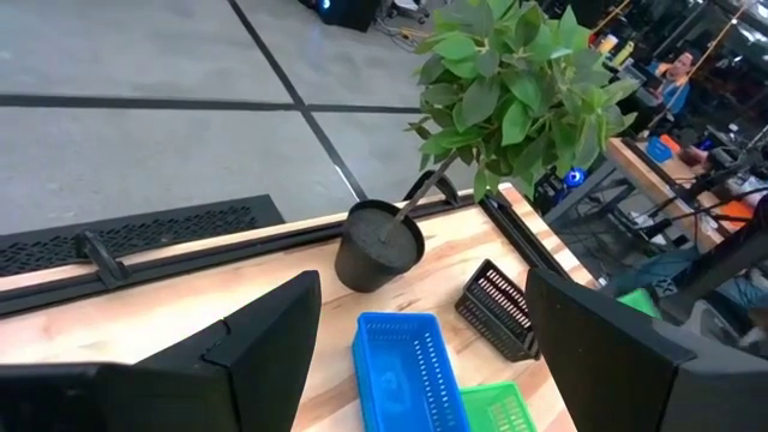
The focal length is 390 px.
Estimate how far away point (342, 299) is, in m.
0.551
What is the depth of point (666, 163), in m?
1.855
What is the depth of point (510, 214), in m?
0.899
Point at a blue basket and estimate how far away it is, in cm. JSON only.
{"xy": [406, 382], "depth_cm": 50.4}
